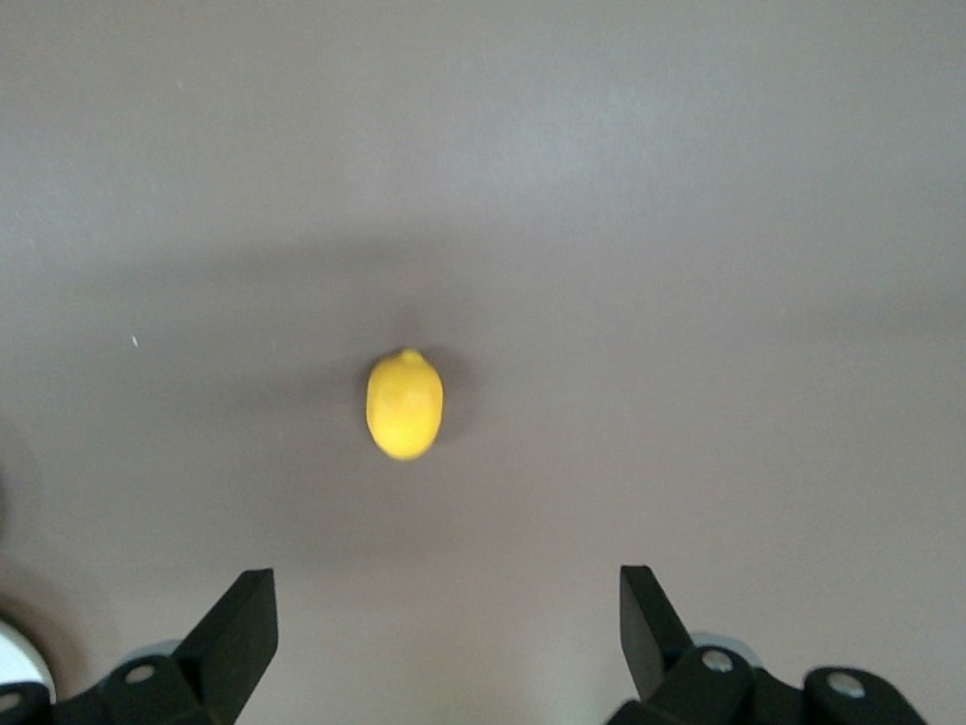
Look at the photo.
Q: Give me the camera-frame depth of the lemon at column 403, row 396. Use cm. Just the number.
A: 46.2
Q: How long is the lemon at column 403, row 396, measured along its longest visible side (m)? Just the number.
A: 0.091
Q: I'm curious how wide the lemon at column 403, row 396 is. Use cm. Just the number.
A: 6.1
